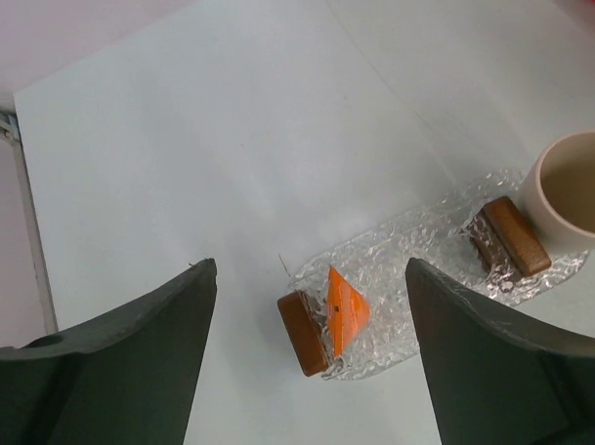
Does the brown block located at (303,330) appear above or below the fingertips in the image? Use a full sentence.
In the image, the brown block located at (303,330) is below the fingertips.
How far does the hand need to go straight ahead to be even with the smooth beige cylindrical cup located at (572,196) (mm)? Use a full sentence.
The remaining forward travel before the fingers are even with the smooth beige cylindrical cup located at (572,196) is 128 mm.
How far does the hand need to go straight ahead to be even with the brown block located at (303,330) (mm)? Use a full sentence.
The remaining forward travel before the fingers are even with the brown block located at (303,330) is 28 mm.
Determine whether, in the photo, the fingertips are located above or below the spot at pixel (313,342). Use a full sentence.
The fingertips appear above the spot at pixel (313,342) in the photo.
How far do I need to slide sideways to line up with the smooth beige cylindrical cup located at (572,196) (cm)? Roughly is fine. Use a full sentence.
In the left-right direction, the smooth beige cylindrical cup located at (572,196) is displaced from the claw by 21 cm to the right.
